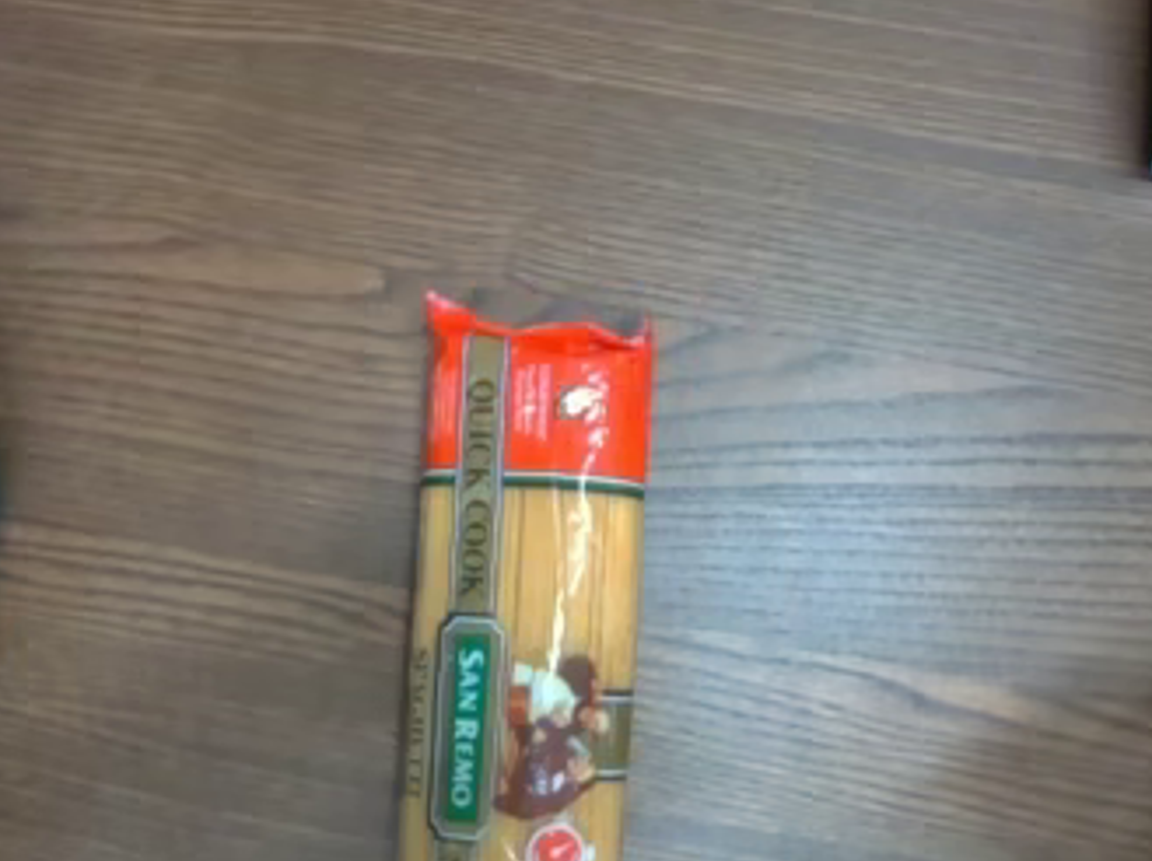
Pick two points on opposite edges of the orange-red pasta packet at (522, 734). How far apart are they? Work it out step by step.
True span ≈ 8.1 cm
Opposite edges: (407, 728), (627, 740)
Span in pixels = √((627 - 407)² + (740 - 728)²) = 220 px
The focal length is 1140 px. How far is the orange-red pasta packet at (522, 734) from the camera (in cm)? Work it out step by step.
Distance = focal length × true span / span in pixels = 1140 × 8.1 / 220 = 42.0 cm
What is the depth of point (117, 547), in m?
0.45
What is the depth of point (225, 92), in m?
0.45
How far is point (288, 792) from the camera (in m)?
0.44
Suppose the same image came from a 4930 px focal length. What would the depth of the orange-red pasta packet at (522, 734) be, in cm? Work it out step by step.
Distance = focal length × true span / span in pixels = 4930 × 8.1 / 220 = 181.5 cm
